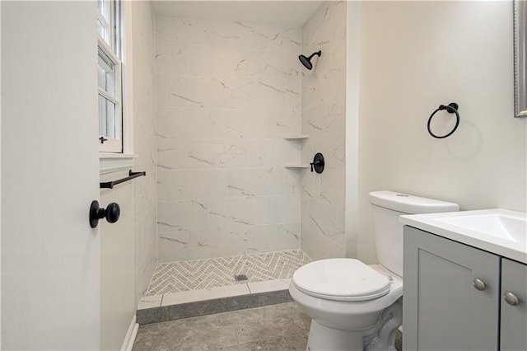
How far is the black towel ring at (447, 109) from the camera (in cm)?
129.0
